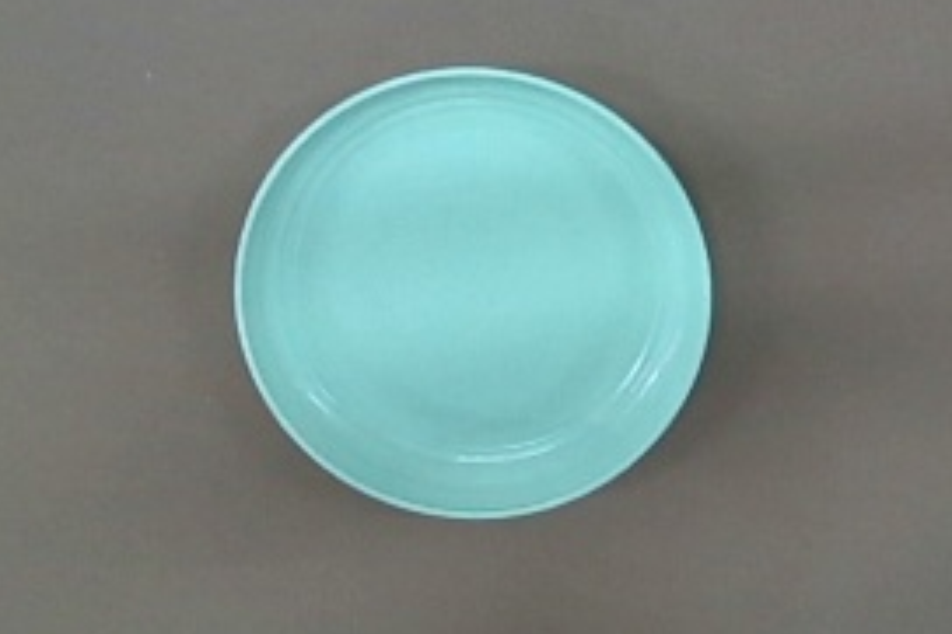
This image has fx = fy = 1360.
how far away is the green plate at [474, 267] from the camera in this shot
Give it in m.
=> 0.581 m
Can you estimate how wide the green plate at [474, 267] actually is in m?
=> 0.196 m
